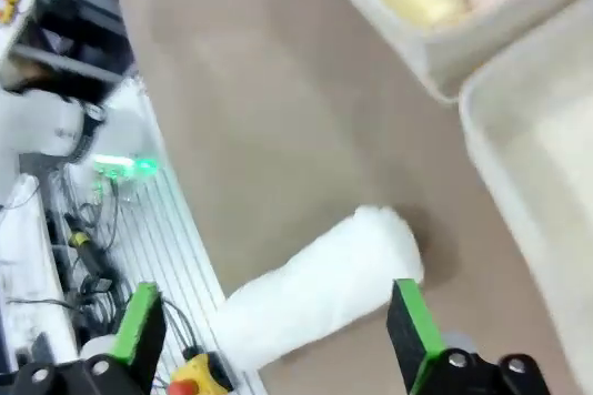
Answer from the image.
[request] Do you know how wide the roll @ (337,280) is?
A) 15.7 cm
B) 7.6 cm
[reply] B) 7.6 cm
